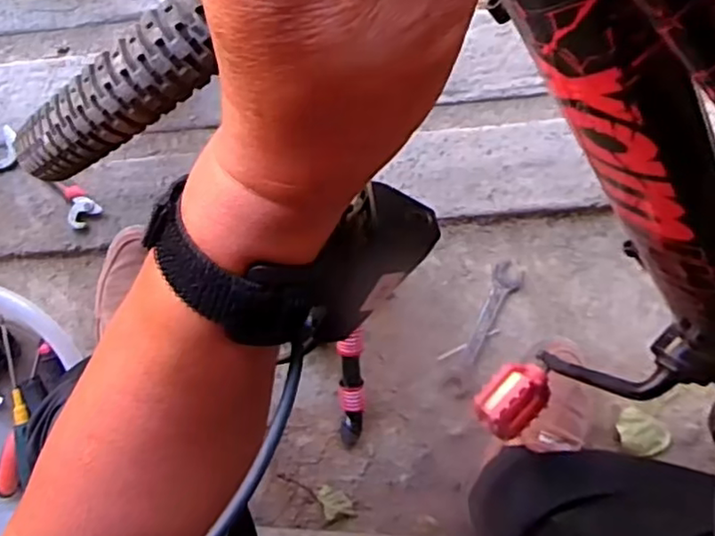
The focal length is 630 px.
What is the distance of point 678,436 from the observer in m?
0.911

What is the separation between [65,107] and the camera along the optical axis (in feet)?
1.268

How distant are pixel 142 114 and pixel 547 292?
0.637 m

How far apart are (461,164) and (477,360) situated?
0.815ft

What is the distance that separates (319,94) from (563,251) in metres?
0.754

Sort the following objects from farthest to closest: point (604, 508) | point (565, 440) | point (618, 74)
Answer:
point (565, 440), point (604, 508), point (618, 74)

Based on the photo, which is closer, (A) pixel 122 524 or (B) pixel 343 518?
(A) pixel 122 524

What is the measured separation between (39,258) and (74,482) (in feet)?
2.129

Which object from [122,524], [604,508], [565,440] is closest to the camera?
[122,524]

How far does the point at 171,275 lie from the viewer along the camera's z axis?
0.236 m

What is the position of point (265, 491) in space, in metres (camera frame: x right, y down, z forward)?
(-0.128, 0.290, 0.851)

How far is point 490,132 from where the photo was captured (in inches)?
32.78

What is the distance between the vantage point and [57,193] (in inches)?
31.43

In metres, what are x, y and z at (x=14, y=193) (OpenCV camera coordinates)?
(-0.479, -0.104, 0.794)

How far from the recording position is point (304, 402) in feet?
2.812

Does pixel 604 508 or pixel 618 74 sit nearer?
pixel 618 74

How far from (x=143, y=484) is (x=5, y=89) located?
2.427 ft

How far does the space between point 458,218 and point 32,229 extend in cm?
56.7

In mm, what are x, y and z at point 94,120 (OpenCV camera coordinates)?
(-173, -98, 382)

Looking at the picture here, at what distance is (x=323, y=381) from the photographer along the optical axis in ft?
2.824

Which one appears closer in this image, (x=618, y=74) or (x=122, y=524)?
(x=122, y=524)

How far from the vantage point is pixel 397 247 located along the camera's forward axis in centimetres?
26.3

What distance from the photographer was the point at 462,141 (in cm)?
82.9
